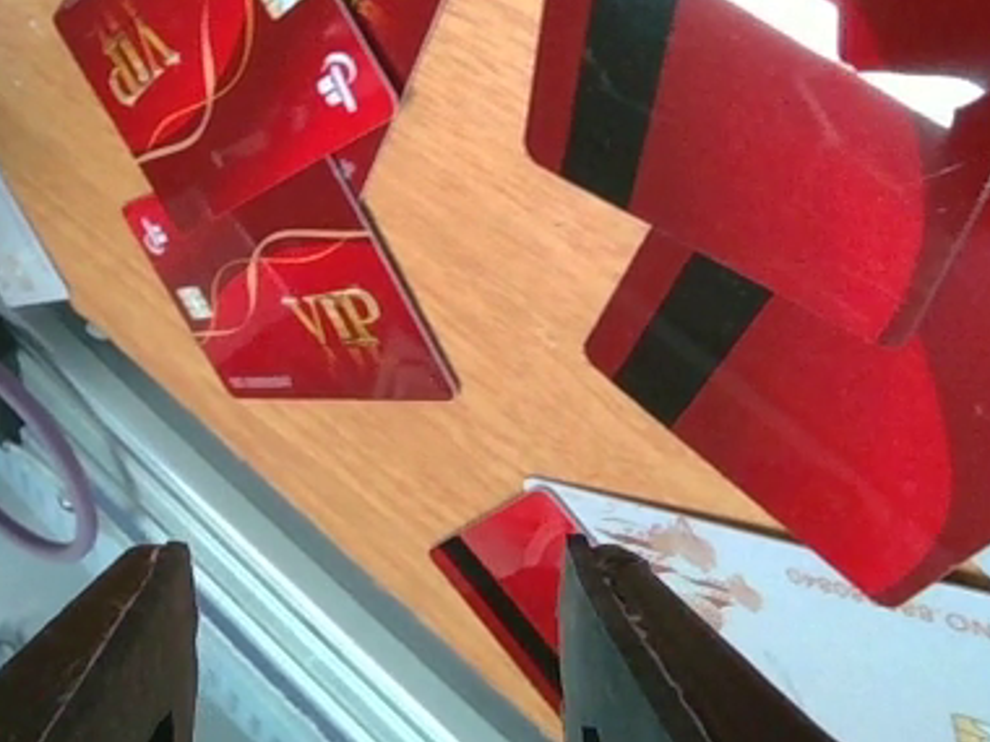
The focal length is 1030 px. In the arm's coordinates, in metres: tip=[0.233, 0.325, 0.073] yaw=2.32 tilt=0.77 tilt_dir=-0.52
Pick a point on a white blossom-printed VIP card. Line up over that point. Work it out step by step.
White blossom-printed VIP card: pixel (954, 691)
Going straight down, the gripper lands at: (707, 280)
Offset right in the picture ~ 0.046 m
Offset up in the picture ~ -0.047 m
Picture right, in the arm's axes = (cos(yaw), sin(yaw)) = (cos(2.32), sin(2.32)) = (-0.681, 0.732)
Picture up, in the arm's axes = (-sin(yaw), cos(yaw)) = (-0.732, -0.681)
Move = offset right * picture right + offset up * picture up = 0.046 * (-0.681, 0.732) + (-0.047) * (-0.732, -0.681) = (0.003, 0.066) m
New position = tip + move = (0.233, 0.325) + (0.003, 0.066) = (0.236, 0.391) m
Length of the move = sqrt(0.003**2 + 0.066**2) = 0.066 m
Lined up to begin with (within 0.02 m)? 0.066 >= 0.02, so no
